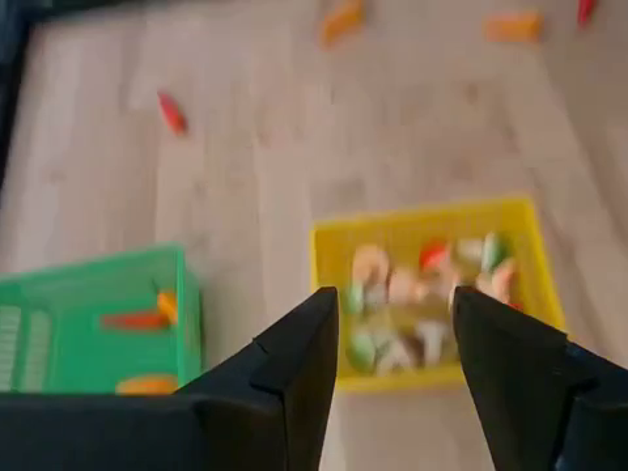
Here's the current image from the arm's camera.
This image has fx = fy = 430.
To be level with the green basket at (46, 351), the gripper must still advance 0.18 m.
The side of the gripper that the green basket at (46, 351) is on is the left.
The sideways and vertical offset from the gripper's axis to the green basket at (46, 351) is 0.26 m left and 0.14 m down.
